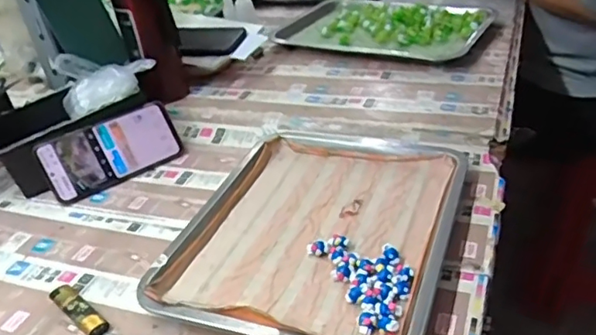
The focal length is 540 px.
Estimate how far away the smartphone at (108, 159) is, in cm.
69.6
